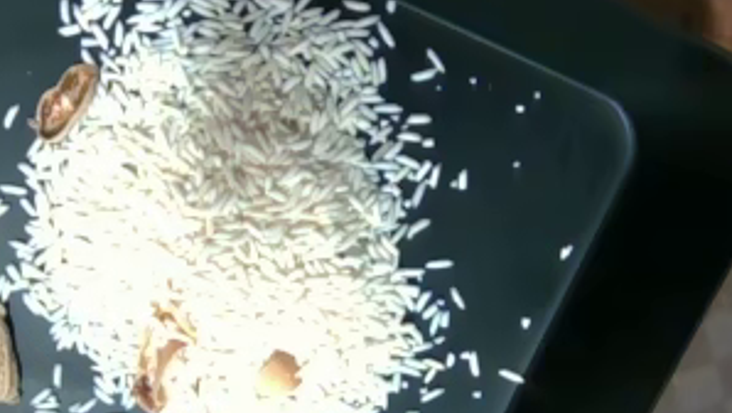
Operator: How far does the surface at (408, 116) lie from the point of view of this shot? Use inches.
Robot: 8.2
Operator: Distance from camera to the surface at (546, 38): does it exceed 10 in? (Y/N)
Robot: N
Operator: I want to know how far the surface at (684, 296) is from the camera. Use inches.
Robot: 7.6
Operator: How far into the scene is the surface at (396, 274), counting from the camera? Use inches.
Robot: 8.3
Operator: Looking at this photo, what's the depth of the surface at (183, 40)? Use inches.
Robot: 7.6
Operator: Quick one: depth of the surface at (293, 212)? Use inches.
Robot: 7.9
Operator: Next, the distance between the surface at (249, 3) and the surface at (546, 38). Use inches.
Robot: 2.8
